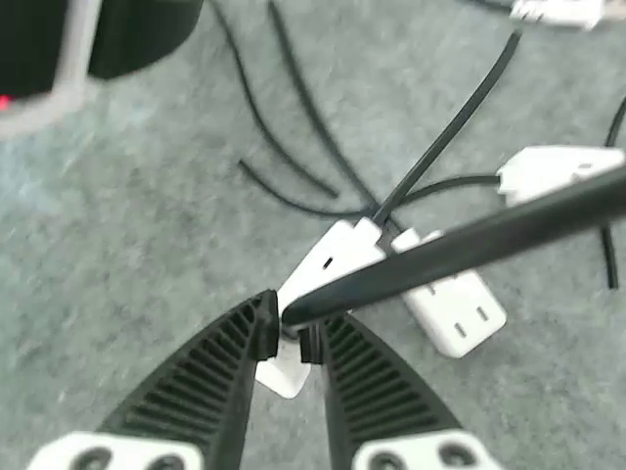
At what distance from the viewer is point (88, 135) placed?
20.5cm

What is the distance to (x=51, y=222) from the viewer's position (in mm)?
199

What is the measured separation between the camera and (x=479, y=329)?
0.19 m

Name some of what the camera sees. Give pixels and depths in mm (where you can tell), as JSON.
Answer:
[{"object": "white slotted block", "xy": [455, 308], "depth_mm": 189}, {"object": "thick black cord", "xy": [469, 246]}]

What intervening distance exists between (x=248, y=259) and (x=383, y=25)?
0.14 m

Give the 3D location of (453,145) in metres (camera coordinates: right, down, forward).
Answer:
(0.065, -0.045, 0.220)

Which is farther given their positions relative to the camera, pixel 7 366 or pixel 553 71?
pixel 553 71

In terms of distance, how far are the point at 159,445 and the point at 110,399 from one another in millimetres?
139

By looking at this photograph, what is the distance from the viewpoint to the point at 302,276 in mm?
184

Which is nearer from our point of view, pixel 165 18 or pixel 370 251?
pixel 165 18

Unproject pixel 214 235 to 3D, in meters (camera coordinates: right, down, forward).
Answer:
(-0.050, 0.000, 0.205)

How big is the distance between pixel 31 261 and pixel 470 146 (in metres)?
0.21

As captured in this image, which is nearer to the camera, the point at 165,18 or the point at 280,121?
the point at 165,18

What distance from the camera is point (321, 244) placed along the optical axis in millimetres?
187

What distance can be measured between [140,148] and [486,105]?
17.1 centimetres

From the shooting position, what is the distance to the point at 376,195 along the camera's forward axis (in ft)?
0.70

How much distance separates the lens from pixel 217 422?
0.08 meters

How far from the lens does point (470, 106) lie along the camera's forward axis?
22.2cm
